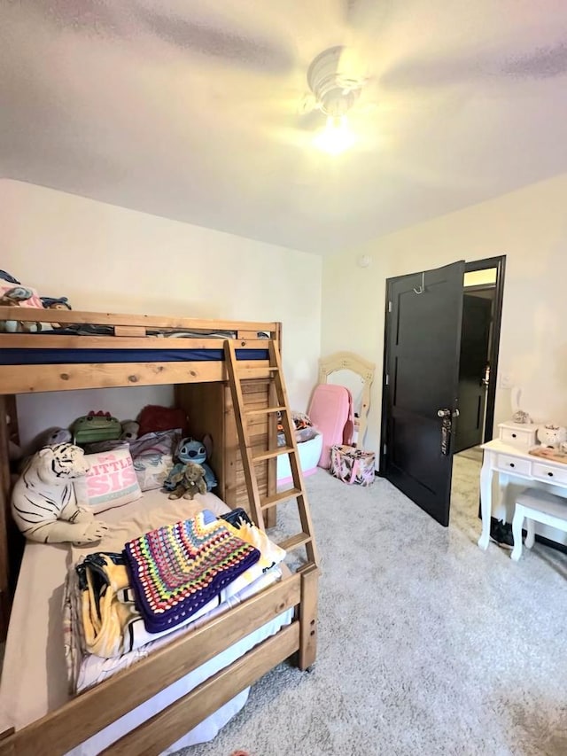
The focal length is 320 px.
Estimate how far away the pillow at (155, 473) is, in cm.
237.5
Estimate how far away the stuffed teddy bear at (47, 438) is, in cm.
248.4
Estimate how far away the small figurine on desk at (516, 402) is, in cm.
239.1
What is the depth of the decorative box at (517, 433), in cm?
222.9
